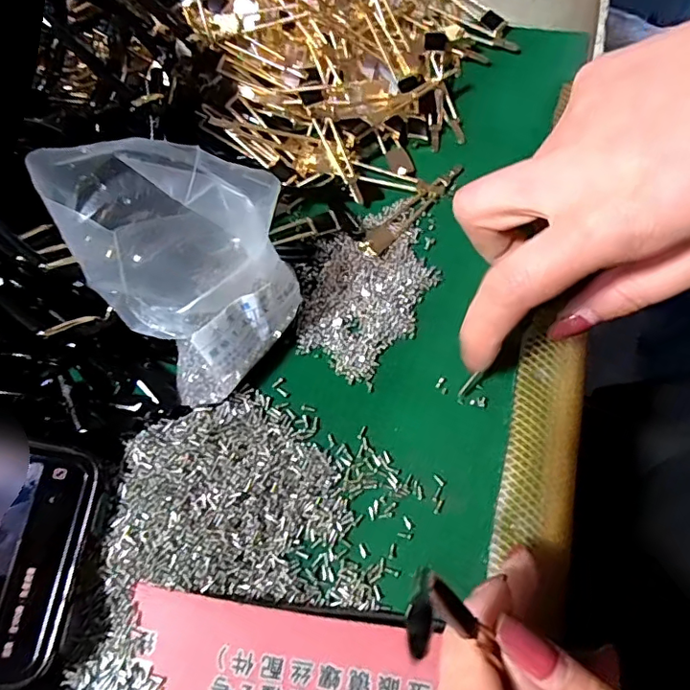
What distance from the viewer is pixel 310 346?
0.772 ft

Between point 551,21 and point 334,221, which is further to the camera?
point 551,21

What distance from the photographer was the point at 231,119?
0.836 feet

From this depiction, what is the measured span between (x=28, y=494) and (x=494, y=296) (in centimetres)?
17.5

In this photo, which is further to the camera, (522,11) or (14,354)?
(522,11)

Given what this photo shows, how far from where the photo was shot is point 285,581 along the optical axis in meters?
0.204

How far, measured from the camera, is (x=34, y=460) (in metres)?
0.190

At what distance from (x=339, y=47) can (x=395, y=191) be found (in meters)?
0.077

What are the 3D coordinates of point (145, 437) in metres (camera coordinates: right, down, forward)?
(-0.079, 0.037, 0.214)

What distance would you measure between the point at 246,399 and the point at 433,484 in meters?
0.085

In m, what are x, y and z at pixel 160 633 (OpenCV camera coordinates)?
(-0.067, 0.104, 0.195)

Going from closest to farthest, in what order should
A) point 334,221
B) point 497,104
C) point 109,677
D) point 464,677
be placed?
point 464,677 → point 109,677 → point 334,221 → point 497,104

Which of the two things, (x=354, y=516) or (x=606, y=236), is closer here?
(x=606, y=236)

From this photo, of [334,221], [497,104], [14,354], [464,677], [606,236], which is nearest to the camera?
[464,677]

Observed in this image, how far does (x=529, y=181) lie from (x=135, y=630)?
21.5 centimetres

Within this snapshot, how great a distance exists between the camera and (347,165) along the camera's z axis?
259 mm

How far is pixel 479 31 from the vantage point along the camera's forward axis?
0.288 meters

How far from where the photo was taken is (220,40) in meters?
0.263

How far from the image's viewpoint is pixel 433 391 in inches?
9.01

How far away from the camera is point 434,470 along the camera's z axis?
219 mm

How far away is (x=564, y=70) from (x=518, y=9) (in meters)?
0.048

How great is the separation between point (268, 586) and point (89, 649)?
0.067 meters

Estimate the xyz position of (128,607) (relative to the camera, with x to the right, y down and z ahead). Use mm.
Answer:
(-79, 95, 196)
